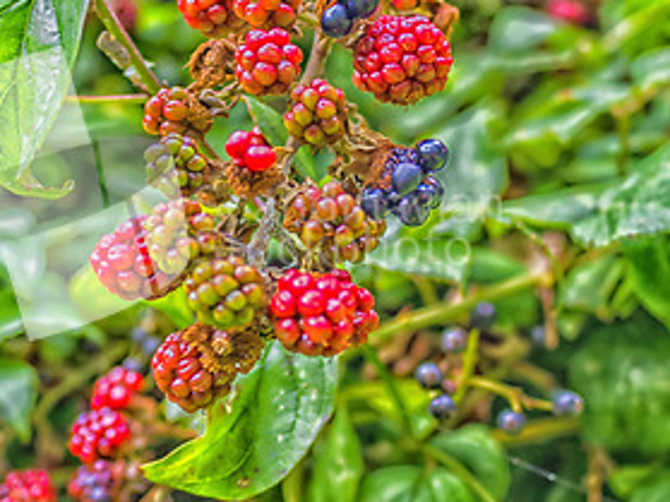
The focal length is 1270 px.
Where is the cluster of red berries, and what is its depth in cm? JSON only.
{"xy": [322, 313], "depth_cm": 19.0}
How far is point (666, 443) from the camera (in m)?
0.27
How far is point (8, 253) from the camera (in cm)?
27.8
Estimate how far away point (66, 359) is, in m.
0.32
